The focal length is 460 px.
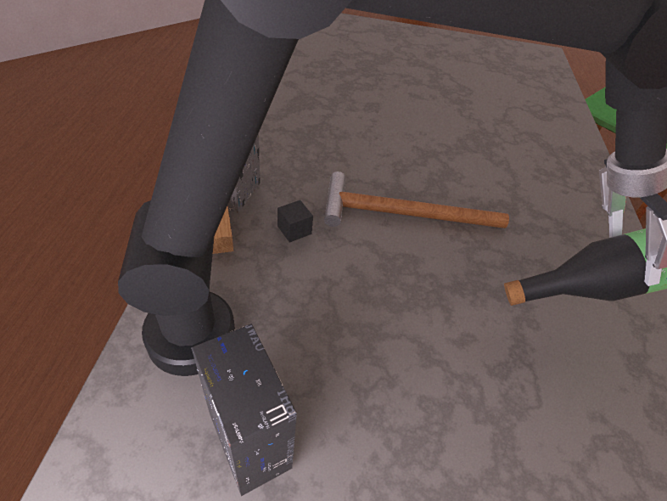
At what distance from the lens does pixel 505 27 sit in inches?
12.96

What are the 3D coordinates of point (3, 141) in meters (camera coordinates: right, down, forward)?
(-1.431, -0.473, 1.980)

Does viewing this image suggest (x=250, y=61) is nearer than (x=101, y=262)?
Yes

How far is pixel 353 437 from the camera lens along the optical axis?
0.519 meters

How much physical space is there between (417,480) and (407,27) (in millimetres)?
1204

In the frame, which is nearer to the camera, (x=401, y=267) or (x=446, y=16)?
(x=446, y=16)

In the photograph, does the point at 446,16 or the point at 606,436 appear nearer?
the point at 446,16

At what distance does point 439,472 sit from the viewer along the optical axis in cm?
50.3

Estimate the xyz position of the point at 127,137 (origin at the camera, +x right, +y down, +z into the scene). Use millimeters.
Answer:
(-937, -512, 2076)

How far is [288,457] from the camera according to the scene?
1.496 feet

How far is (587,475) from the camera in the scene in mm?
516

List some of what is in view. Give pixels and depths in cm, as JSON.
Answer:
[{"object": "bottle", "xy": [596, 273], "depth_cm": 54.0}, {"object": "block", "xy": [294, 221], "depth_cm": 68.4}, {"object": "box", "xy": [247, 407], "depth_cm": 37.7}, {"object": "hammer", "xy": [402, 207], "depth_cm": 75.6}]

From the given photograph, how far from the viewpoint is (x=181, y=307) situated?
0.458 metres

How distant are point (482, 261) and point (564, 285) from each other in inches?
6.69

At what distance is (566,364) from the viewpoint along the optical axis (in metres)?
0.609

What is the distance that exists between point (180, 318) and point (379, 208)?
38.7 cm

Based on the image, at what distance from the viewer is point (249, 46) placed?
0.927ft

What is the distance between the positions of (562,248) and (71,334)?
137.9 centimetres
